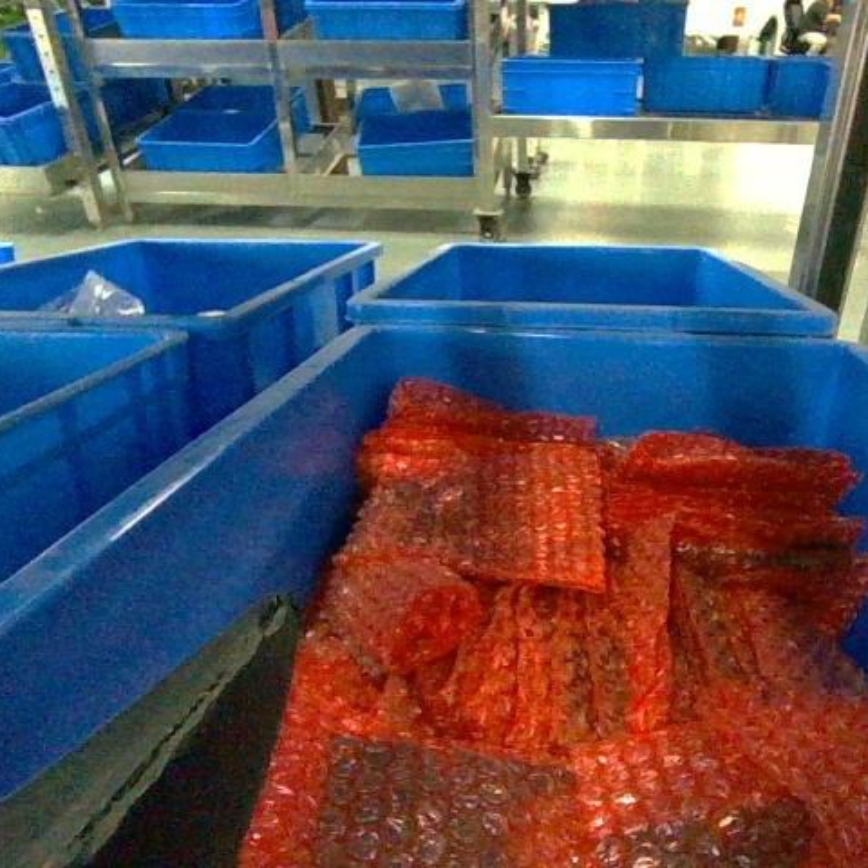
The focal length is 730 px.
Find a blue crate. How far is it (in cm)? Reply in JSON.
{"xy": [469, 284], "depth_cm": 93.9}
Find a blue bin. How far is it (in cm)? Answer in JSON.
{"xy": [257, 306], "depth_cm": 58.2}
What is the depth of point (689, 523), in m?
0.403
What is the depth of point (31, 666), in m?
0.197
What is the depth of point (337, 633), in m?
0.328
